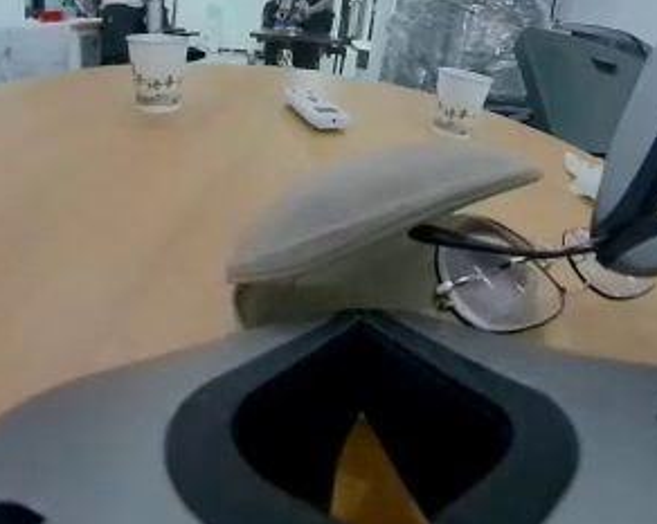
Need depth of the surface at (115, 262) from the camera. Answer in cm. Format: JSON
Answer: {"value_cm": 18.0}
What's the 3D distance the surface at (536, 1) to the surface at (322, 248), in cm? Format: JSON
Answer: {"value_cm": 133.2}
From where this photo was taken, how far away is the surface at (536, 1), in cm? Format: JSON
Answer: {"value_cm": 81.5}
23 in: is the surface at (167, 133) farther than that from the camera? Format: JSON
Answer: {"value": false}
